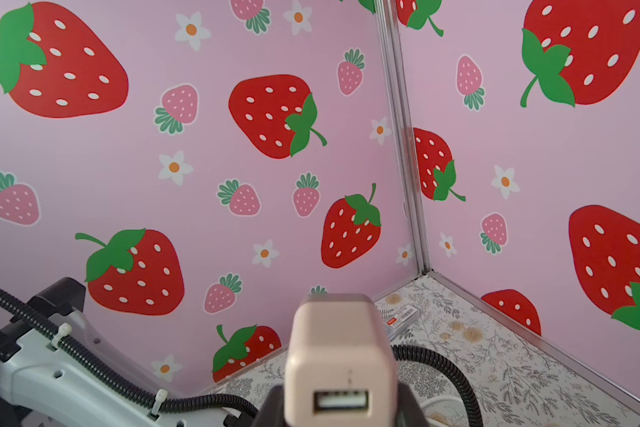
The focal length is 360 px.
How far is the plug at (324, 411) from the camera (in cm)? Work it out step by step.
Real span ≈ 2.5 cm
Edge pixels: (284, 411), (395, 412)
Apparent span = √((395 - 284)² + (412 - 411)²) = 111 px
Distance = focal length · real span / apparent span = 360 · 2.5 / 111 = 8.1 cm
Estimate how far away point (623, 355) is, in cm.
56.9
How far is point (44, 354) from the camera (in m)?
0.272
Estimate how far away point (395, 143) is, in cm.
90.5
